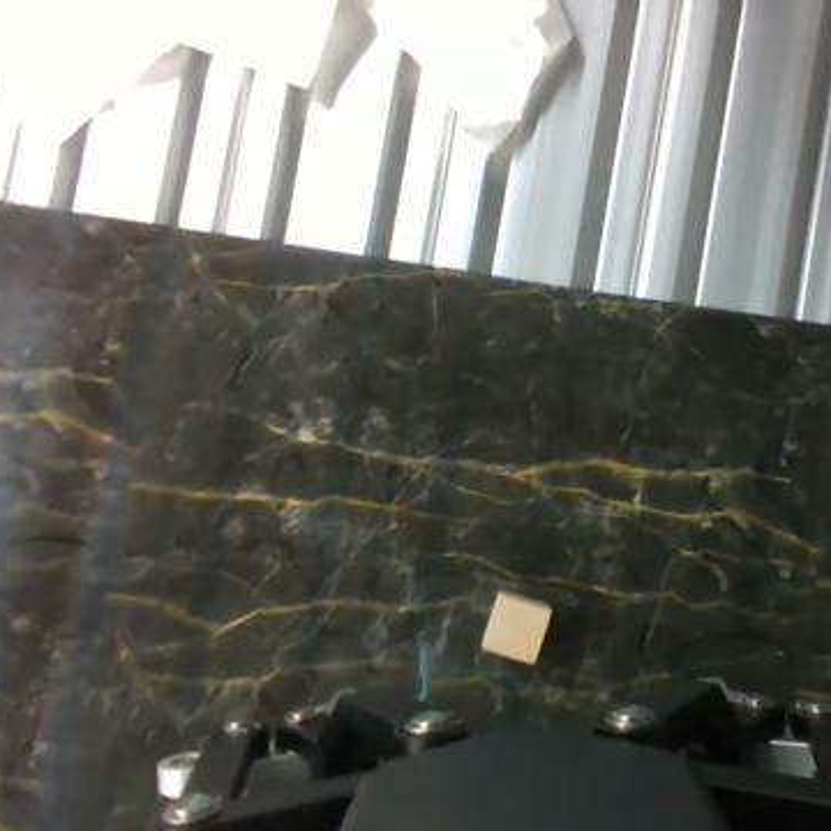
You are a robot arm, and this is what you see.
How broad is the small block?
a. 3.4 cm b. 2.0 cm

b. 2.0 cm

